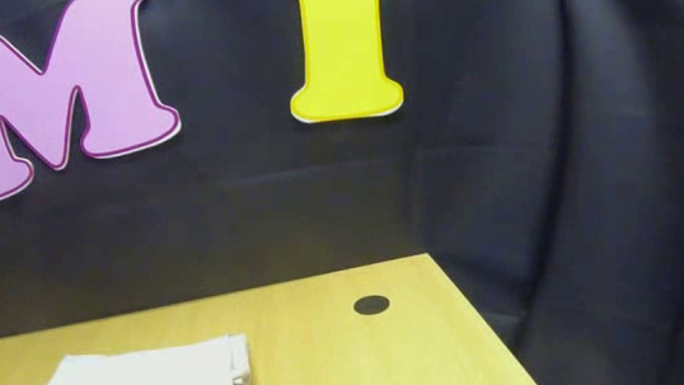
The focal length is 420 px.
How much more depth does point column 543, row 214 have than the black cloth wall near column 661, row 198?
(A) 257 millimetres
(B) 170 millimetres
B
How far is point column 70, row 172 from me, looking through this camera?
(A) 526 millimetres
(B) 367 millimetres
A
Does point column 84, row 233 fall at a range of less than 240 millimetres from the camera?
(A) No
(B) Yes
A
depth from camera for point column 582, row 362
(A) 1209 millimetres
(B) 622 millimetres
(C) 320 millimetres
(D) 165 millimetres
B
